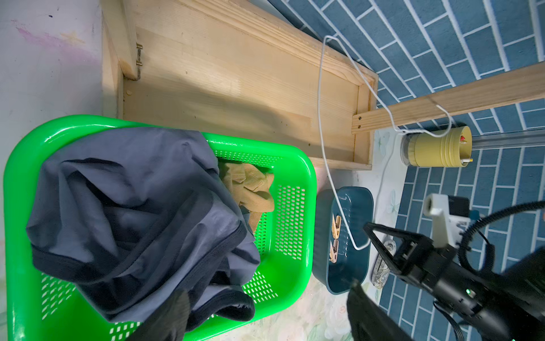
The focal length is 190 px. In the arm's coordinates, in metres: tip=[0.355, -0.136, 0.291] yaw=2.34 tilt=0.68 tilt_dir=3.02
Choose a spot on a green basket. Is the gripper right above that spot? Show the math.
Green basket: at (50, 313)
Going straight down, the gripper lands at: (201, 226)
Gap right in the image: about -0.141 m
Gap up in the image: about -0.085 m
Image right, in the arm's axes = (cos(yaw), sin(yaw)) = (cos(2.34), sin(2.34)) = (-0.696, 0.718)
Image up, in the arm's axes = (-sin(yaw), cos(yaw)) = (-0.718, -0.696)
Move = gap right * image right + gap up * image up = -0.141 * (-0.696, 0.718) + (-0.085) * (-0.718, -0.696) = (0.159, -0.042) m
Goal = tip + move = (0.355, -0.136) + (0.159, -0.042) = (0.514, -0.178) m
Distance to move = sqrt(0.159^2 + (-0.042)^2) = 0.164 m
Lined up (within 0.02 m)? 0.164 >= 0.02, so no
